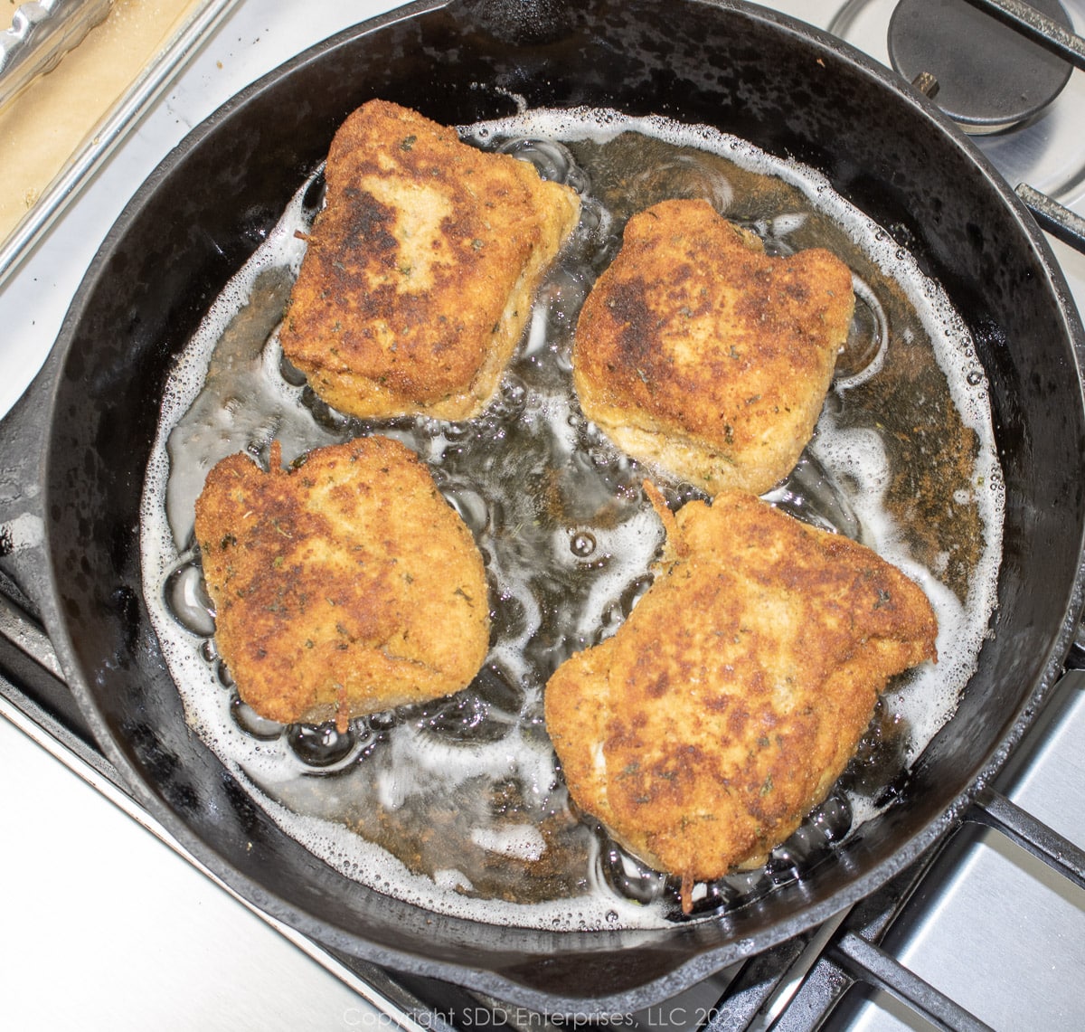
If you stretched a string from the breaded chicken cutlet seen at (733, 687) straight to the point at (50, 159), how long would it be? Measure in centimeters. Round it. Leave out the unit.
28

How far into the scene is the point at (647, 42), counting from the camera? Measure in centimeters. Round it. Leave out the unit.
46

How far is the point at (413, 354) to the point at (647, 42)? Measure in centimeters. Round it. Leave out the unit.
12

